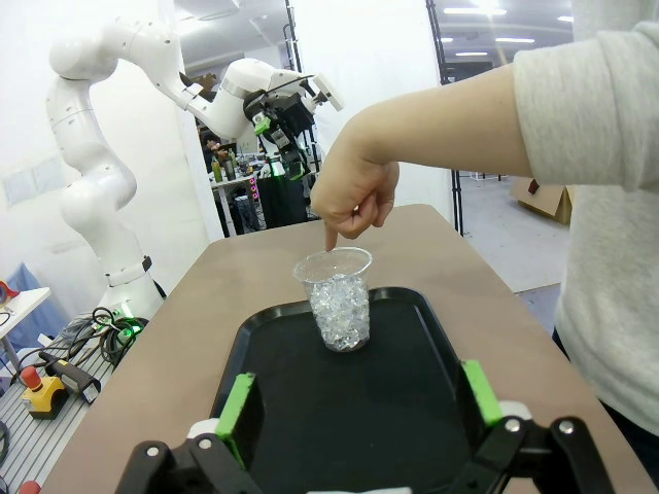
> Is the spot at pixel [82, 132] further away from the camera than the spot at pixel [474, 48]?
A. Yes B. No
B
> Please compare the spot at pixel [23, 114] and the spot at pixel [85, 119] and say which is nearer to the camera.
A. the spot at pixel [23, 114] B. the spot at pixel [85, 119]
B
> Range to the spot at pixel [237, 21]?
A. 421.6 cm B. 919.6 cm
A
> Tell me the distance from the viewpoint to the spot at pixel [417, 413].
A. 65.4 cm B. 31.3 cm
B
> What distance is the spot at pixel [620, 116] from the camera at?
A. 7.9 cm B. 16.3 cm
B
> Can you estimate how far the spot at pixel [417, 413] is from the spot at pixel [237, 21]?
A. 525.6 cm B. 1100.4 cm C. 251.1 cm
A
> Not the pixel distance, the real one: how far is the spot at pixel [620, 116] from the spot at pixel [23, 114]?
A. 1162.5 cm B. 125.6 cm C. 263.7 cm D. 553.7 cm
C
